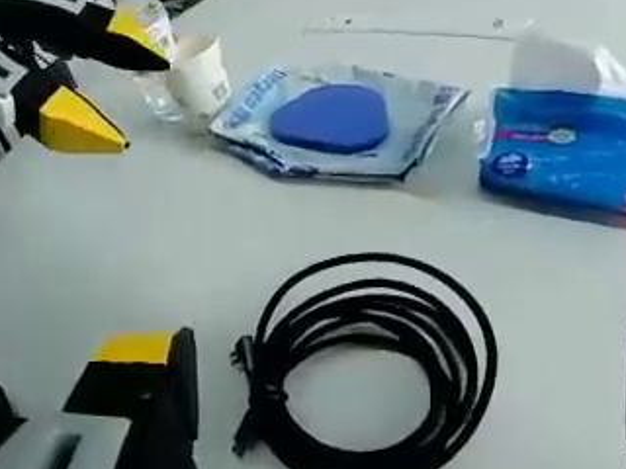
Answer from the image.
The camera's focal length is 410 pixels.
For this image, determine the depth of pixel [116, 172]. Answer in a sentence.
Pixel [116, 172] sits about 414 millimetres away.
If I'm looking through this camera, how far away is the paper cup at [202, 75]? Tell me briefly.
Maybe 356 millimetres.
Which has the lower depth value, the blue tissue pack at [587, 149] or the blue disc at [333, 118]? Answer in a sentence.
The closer one is the blue tissue pack.
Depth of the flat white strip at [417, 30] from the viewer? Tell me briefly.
Around 438 millimetres.
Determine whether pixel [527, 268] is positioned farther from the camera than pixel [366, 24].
no
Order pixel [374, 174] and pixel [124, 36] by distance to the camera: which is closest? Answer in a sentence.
I'd say pixel [124, 36].
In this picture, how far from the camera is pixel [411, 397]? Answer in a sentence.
It's about 191 millimetres away.
